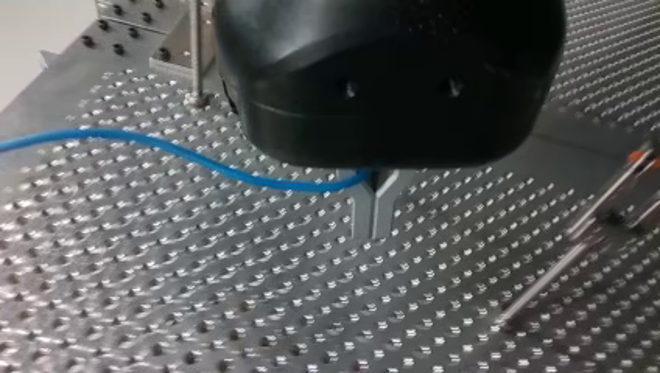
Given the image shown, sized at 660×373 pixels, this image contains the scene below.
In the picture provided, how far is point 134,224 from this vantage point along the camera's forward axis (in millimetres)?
331

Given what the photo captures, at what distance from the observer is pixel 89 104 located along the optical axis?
1.295 ft

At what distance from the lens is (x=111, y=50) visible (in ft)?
1.451

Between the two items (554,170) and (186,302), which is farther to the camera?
(554,170)

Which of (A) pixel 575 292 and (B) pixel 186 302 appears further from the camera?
(A) pixel 575 292

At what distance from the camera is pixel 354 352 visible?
30.4cm

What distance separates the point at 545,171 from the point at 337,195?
212mm

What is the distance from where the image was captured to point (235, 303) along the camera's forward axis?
308mm

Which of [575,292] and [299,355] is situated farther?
[575,292]

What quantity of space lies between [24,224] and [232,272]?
141mm

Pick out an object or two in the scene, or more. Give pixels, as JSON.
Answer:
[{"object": "blue cable", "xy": [156, 143]}]

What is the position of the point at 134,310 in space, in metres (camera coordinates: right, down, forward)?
(-0.123, 0.070, 0.293)

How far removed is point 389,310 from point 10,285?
0.788 feet

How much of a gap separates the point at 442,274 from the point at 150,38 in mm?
355

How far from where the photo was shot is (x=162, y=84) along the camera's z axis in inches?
16.83

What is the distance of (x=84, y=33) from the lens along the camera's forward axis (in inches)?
17.71

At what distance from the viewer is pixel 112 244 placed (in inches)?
12.55

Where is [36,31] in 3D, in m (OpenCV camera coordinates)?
(-0.931, -0.517, 1.484)
